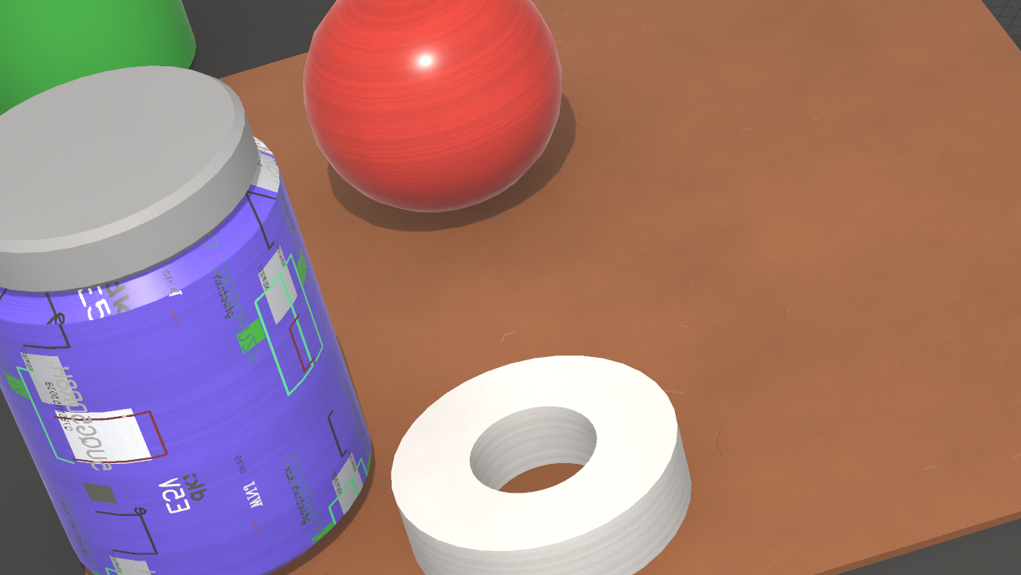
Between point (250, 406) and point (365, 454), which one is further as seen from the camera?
point (365, 454)

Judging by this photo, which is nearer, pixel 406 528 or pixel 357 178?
pixel 406 528

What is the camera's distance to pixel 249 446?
1.888 ft

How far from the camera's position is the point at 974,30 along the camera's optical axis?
0.731 metres

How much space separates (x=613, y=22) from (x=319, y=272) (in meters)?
0.144

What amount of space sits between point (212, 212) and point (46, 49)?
259mm

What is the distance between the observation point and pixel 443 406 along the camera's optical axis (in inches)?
24.03

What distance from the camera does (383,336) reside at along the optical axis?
673 millimetres

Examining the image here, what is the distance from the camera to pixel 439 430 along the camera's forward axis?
603 mm

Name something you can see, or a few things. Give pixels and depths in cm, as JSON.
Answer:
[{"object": "jar", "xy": [168, 331], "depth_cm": 55.0}]

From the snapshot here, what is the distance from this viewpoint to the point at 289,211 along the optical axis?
1.902 ft

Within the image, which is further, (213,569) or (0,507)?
(0,507)

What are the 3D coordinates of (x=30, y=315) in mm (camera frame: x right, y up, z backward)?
(-110, -6, -549)

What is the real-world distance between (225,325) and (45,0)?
256mm

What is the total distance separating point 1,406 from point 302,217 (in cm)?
10.8

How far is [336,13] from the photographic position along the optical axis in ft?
2.270

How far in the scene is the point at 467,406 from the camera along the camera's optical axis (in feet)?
1.995

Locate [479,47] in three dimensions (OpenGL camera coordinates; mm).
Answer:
(-9, 67, -673)
